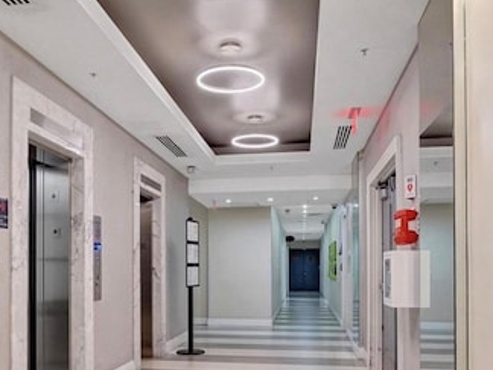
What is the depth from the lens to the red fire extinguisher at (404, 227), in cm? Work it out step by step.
Edge pixels: (406, 208), (406, 246)
Real size across the view ≈ 30.5 cm
Apparent size = 246 − 208 = 38 px
Focal length ≈ 500 px
Distance from the camera = focal length × real size ÷ apparent size = 500 × 30.5 ÷ 38 = 401.3 cm
